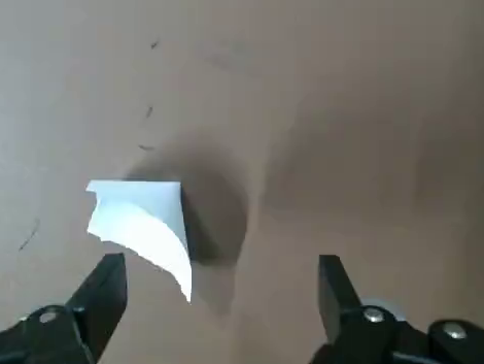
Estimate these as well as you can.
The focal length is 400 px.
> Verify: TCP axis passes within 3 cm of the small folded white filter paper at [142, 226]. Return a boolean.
False
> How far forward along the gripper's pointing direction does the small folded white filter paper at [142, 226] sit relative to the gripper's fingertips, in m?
Roughly 0.045 m.
